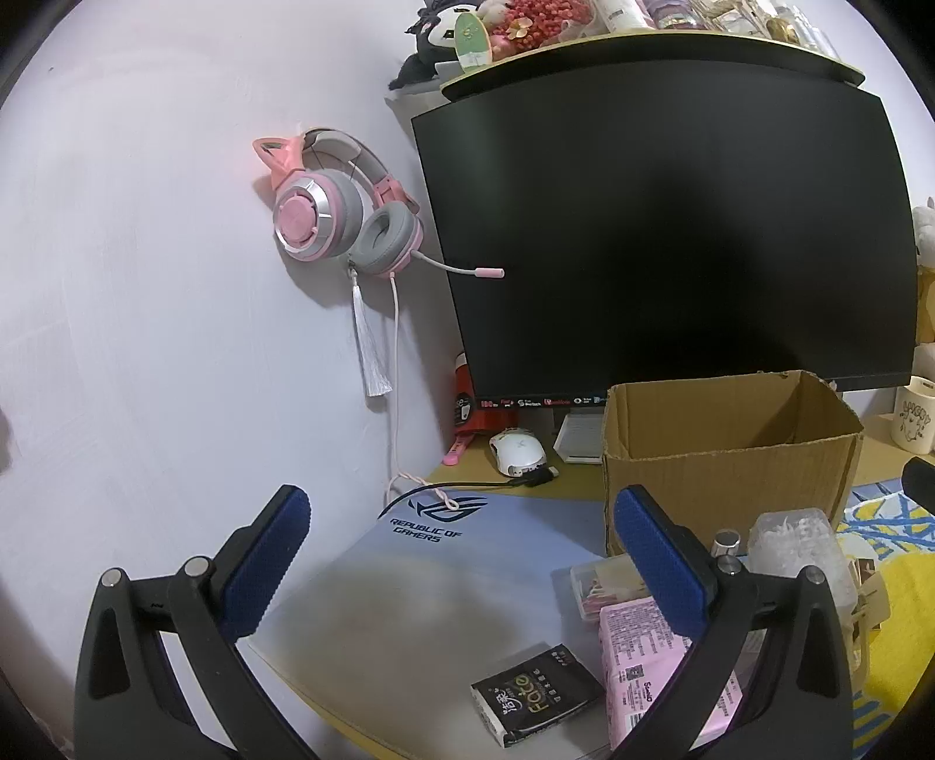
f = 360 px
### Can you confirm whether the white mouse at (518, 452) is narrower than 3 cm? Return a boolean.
False

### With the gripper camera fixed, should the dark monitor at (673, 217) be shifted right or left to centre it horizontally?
Left.

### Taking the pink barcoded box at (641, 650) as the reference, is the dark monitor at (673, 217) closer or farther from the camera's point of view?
Farther.

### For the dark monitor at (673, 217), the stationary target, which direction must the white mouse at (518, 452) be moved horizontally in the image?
Right.

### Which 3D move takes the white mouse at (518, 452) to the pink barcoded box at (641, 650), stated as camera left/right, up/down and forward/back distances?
2.6 cm to the right, then 5.5 cm down, then 31.4 cm back.

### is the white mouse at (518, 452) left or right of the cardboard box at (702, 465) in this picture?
Left.

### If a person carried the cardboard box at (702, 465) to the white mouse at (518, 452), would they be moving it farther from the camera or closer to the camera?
Farther.

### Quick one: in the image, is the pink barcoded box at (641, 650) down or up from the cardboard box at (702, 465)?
Down.

